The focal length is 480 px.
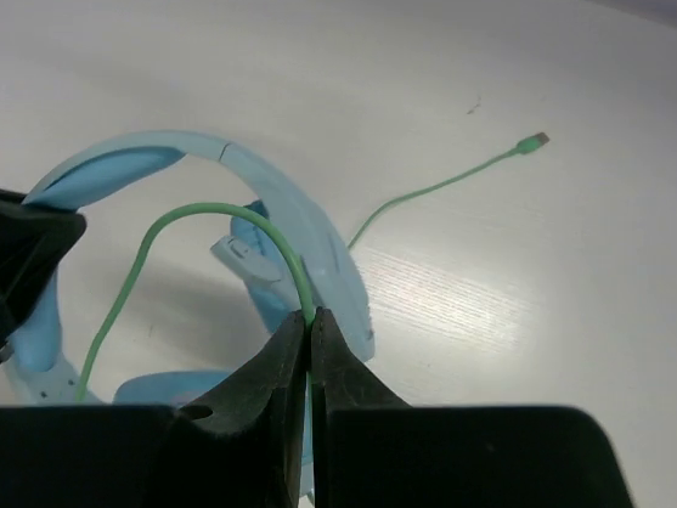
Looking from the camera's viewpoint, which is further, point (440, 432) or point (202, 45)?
point (202, 45)

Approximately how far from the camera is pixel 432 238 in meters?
0.461

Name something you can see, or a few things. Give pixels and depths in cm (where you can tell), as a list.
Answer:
- headphones (291, 224): 23.4 cm
- thin pale-green cable (202, 208)

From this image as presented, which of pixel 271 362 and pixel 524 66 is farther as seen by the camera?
pixel 524 66

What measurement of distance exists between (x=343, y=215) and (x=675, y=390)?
341 millimetres

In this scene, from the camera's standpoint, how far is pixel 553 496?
3.0 centimetres

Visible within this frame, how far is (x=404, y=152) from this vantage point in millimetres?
484

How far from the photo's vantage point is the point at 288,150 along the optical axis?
0.477 meters

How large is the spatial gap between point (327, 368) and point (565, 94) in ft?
1.712

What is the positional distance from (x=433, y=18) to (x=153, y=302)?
0.419 m

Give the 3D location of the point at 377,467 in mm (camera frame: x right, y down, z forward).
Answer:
(2, 14, 31)

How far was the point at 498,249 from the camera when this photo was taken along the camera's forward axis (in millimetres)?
462

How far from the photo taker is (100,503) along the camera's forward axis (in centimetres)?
2.9

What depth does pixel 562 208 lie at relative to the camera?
47.7cm

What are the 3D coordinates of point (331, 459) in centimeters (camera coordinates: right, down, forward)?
(-0.1, 1.4, 3.2)

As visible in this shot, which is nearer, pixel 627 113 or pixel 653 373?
pixel 653 373

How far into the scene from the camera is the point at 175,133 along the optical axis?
0.778ft

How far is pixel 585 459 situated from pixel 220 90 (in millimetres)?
513
